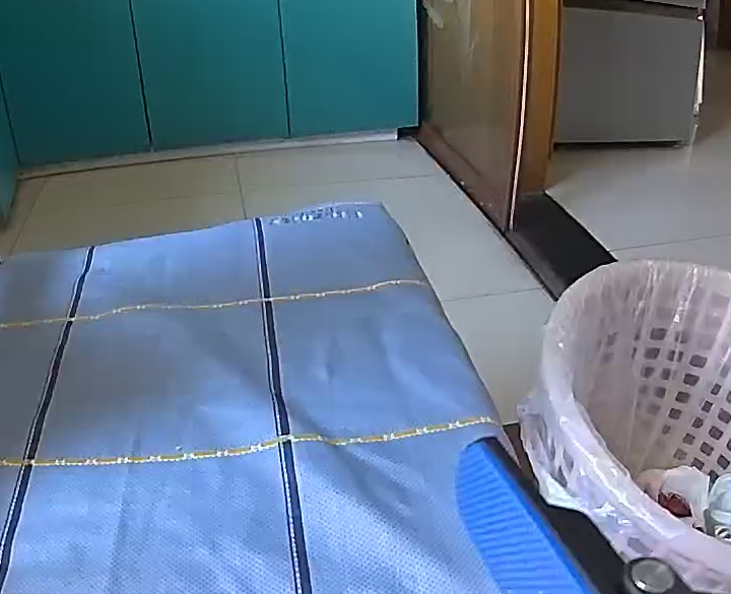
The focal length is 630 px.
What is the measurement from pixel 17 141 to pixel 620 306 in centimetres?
174.7

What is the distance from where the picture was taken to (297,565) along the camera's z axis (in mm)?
298

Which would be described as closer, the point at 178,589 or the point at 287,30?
the point at 178,589

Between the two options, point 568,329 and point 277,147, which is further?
point 277,147

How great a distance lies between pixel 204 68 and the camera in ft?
5.468

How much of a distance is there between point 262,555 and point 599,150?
1999 millimetres

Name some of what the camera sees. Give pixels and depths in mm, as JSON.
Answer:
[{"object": "blue checked cloth", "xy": [193, 429], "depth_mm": 373}]

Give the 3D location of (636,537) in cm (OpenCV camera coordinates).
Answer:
(14.1, 11.6, 27.4)

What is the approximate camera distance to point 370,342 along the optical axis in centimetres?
44.6

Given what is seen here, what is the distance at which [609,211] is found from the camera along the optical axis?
5.324ft

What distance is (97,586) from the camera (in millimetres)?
275

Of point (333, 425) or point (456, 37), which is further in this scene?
point (456, 37)

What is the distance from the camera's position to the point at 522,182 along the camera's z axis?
1.422 metres

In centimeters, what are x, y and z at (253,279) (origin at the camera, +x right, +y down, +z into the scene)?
(-9.3, -1.4, 51.5)

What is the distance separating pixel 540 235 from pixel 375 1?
83.0cm

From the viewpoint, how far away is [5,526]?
29.7 centimetres

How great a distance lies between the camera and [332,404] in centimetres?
39.5

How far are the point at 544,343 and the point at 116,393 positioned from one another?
0.281m
